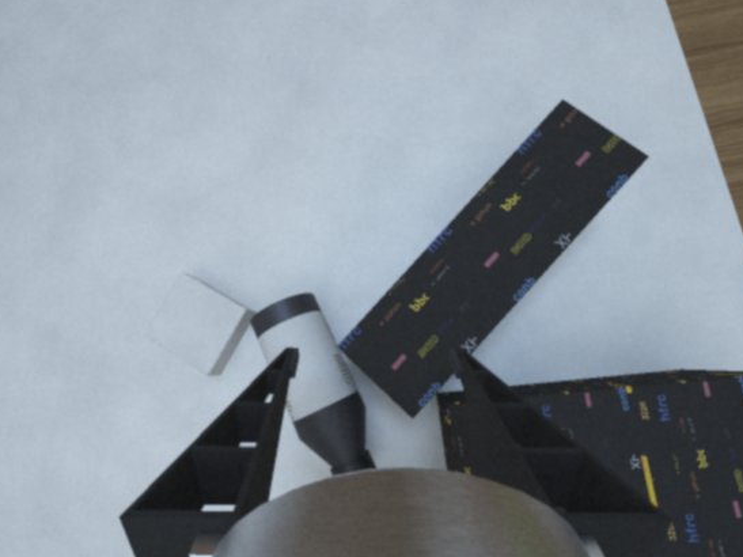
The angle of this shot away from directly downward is 13°.
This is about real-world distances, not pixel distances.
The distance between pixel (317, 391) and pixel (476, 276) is 124 mm.
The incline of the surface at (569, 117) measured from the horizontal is 0°.
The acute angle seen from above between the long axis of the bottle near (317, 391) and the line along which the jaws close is 64°.
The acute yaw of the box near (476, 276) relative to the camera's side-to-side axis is 48°.
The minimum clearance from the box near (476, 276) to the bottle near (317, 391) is 6 mm.
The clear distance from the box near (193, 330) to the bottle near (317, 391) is 12 mm.
